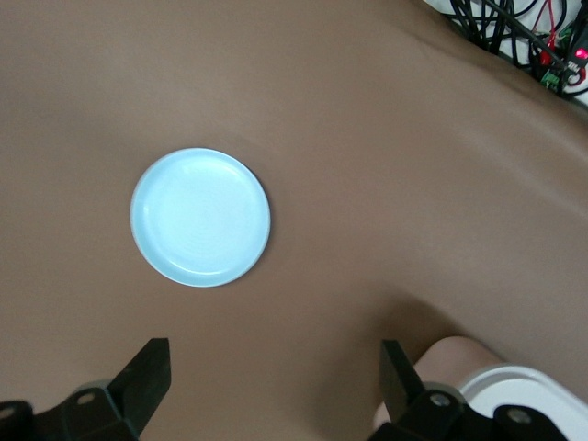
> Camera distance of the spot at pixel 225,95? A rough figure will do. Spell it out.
Forty-seven centimetres
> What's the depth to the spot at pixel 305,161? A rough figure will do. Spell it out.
Forty-eight centimetres
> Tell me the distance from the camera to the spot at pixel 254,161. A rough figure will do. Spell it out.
Forty-eight centimetres
